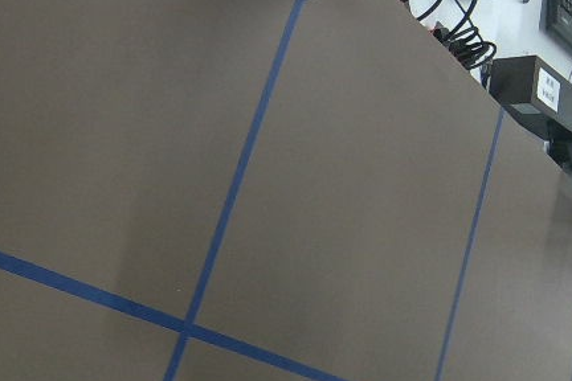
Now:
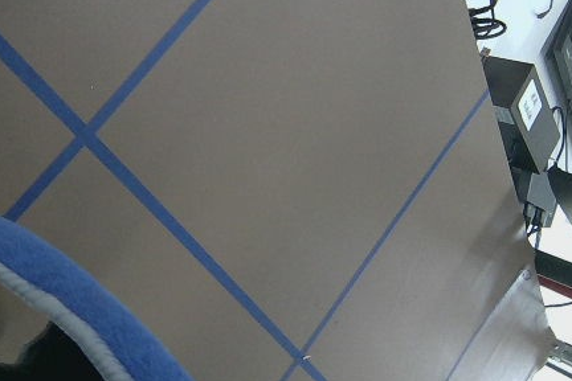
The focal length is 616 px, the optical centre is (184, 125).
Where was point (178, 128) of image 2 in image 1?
[255, 286]
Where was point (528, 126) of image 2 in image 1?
[555, 107]
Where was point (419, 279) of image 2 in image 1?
[509, 295]
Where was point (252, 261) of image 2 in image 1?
[356, 355]
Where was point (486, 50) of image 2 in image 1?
[488, 58]
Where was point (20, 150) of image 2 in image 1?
[145, 366]
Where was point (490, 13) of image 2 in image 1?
[478, 38]
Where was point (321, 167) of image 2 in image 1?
[382, 251]
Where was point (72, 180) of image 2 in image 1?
[190, 368]
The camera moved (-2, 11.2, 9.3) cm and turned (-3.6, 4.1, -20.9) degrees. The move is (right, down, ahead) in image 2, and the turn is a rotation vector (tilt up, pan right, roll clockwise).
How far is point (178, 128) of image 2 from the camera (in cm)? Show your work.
Same point in image 1: (255, 286)
Lens distortion: small
Corrected for the turn = (255, 286) rotated by (3.6, -4.1, 20.9) degrees = (157, 252)
Parallax in y = 252 - 128 = 124 px
Pixels from centre = 252 - 125 = 127 px
Depth = (focal length * move down - pixels from centre * move ahead) / parallax = (616 * 11.2 - 127 * 9.3) / 124 = (6899.2 - 1181.1) / 124 = 5718.1 / 124 = 46.1 cm
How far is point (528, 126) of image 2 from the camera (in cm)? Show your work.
Same point in image 1: (555, 107)
Lens distortion: small
Corrected for the turn = (555, 107) rotated by (3.6, -4.1, 20.9) degrees = (487, 191)
Parallax in y = 191 - 126 = 65 px
Pixels from centre = 191 - 125 = 66 px
Depth = (focal length * move down - pixels from centre * move ahead) / parallax = (616 * 11.2 - 66 * 9.3) / 65 = (6899.2 - 613.8) / 65 = 6285.4 / 65 = 96.7 cm
